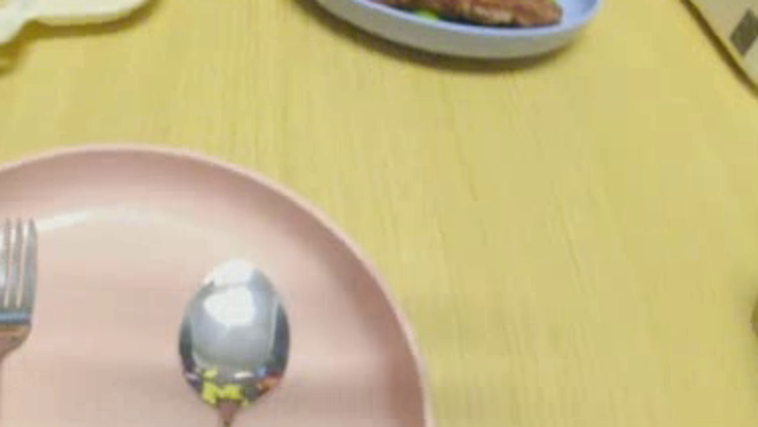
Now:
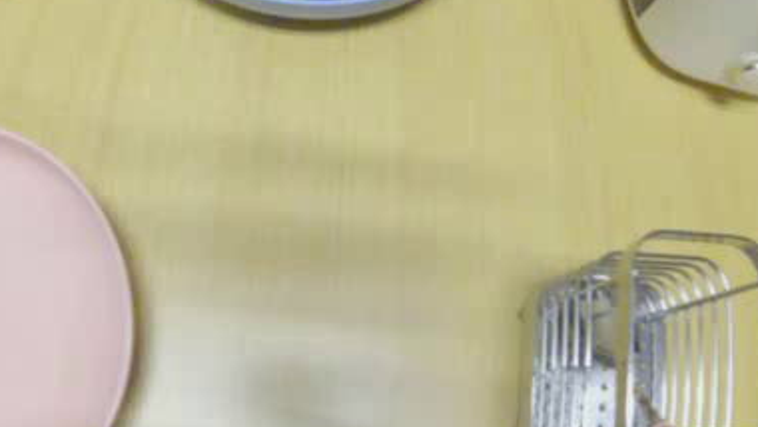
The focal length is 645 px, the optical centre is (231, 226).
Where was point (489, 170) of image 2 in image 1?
[679, 198]
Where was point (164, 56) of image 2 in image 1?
[334, 94]
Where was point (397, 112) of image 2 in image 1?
[585, 148]
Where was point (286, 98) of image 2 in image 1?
[477, 136]
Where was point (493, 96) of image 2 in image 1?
[656, 131]
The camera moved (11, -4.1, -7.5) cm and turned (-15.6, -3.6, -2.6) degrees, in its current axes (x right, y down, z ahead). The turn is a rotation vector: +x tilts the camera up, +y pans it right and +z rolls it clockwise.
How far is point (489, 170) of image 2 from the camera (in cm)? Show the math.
Match in image 1: (679, 198)
Lens distortion: too large to triangulate
Depth ≈ 31.4 cm
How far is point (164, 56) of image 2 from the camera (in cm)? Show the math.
Match in image 1: (334, 94)
Lens distortion: too large to triangulate
Depth ≈ 34.5 cm
